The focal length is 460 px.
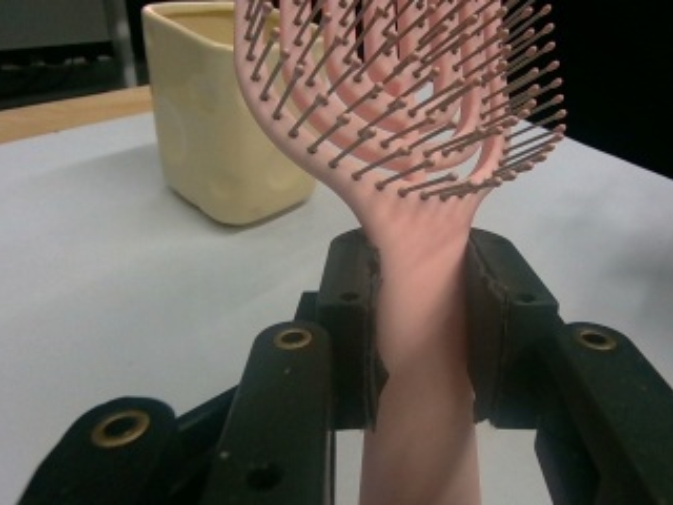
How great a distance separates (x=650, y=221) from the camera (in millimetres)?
365

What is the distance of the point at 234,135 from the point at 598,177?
350 mm

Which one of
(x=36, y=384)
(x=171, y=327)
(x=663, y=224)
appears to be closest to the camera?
(x=36, y=384)

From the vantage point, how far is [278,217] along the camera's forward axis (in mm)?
306

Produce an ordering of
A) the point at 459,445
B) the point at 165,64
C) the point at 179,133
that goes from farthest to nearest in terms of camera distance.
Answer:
1. the point at 179,133
2. the point at 165,64
3. the point at 459,445

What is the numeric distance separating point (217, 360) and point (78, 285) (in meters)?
0.086

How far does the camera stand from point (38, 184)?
0.993 feet

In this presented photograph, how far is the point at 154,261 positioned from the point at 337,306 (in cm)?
21.5

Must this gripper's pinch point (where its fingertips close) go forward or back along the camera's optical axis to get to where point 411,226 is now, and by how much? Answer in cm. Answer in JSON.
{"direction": "back", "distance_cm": 3.1}

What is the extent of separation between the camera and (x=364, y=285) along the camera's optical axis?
7.4 cm

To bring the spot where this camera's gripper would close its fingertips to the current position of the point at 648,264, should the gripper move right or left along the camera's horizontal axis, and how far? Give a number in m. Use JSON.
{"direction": "right", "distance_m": 0.212}

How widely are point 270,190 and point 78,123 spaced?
216mm

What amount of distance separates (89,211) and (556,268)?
0.986ft

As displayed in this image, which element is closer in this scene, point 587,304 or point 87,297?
point 87,297

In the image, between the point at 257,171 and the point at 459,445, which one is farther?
the point at 257,171

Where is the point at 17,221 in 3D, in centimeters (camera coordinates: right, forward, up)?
(-17.9, 27.3, 1.7)

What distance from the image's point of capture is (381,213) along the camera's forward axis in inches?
3.19

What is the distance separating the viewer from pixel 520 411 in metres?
0.068

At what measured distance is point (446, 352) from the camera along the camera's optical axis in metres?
0.084

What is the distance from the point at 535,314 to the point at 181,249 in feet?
0.778

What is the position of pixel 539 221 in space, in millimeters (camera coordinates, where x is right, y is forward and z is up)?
(158, 342, 24)

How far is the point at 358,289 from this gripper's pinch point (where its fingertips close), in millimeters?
43

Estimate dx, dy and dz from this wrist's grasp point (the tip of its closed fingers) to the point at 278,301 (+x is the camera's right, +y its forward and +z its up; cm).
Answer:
(-4.9, 13.5, -1.9)

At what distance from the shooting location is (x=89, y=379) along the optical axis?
0.658ft

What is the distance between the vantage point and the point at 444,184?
82 mm

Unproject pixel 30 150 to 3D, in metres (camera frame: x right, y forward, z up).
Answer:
(-0.209, 0.331, 0.070)

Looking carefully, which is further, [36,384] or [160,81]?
[160,81]
